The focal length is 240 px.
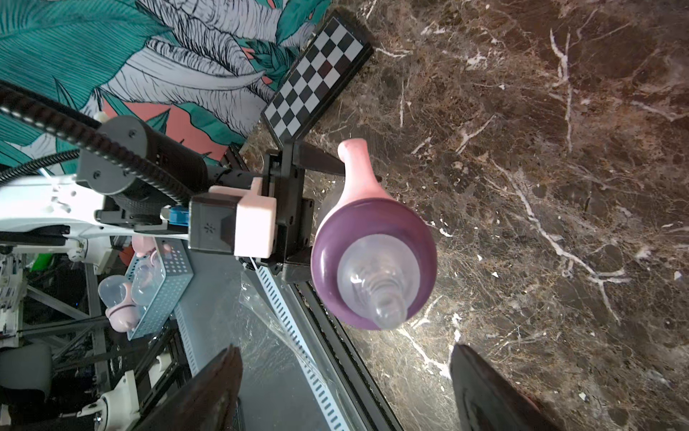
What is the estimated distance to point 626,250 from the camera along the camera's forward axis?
0.276 m

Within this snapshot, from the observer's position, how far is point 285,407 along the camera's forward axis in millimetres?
498

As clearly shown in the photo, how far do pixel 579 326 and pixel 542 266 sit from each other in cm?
7.2

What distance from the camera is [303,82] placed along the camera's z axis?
0.552 m

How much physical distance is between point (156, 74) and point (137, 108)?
0.288ft

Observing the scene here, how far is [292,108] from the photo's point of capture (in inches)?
22.05

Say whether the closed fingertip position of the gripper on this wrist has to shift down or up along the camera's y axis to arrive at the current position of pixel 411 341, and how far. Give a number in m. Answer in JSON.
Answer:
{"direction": "down", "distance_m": 0.128}

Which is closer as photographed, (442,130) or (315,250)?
(315,250)

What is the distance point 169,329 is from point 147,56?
705mm

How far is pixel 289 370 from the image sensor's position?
50.3cm

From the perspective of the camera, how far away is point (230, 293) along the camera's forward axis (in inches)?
25.09

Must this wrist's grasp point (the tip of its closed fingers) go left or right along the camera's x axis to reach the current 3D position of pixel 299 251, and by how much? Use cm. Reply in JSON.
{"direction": "left", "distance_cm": 4.4}

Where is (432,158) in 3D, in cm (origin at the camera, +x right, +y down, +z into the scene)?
(15.4, -9.9, 40.5)

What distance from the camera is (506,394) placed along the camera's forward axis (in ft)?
0.222

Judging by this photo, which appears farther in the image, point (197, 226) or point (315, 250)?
point (197, 226)

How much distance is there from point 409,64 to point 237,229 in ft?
1.487

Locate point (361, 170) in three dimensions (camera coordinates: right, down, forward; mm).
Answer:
(12, -28, 144)

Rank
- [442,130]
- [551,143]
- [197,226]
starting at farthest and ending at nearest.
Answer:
[442,130] → [551,143] → [197,226]

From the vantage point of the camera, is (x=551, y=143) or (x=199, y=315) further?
(x=199, y=315)

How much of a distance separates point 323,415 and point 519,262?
0.415 m

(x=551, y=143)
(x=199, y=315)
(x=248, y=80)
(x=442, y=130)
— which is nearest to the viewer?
(x=551, y=143)

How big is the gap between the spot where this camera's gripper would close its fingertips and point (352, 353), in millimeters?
383

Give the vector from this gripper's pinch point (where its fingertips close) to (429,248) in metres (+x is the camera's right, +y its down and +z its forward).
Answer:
(0.041, -0.039, 0.018)

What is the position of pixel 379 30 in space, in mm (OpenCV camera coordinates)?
(79, -364, 492)

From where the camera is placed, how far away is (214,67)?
1.884 feet

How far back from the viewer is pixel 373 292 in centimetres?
10.0

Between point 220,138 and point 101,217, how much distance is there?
51.1 centimetres
